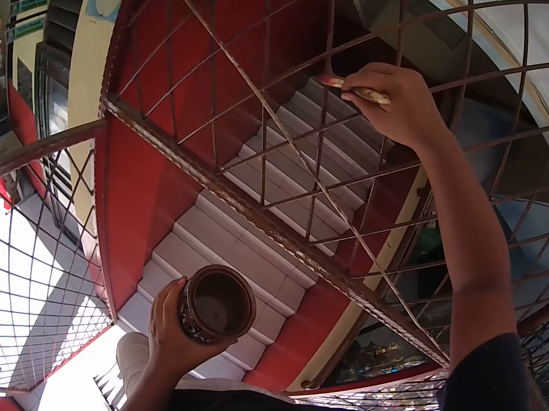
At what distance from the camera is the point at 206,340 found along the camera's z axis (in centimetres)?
30.0

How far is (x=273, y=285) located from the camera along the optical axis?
2.37m

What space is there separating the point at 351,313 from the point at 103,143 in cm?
140.9

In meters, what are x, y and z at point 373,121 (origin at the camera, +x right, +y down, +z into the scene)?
(0.114, -0.098, 0.269)

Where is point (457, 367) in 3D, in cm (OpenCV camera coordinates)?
(21.4, 18.1, 19.2)

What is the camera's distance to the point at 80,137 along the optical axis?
495 mm

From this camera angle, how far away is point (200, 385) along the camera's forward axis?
0.46 meters

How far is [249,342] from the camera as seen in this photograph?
2.12m

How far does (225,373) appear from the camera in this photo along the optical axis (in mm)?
1886

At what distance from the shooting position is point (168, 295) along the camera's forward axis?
0.30 meters

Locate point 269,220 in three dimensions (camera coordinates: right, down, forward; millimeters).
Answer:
(-11, 33, 554)

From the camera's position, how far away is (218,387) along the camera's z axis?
0.47m

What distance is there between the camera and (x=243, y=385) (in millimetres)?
494
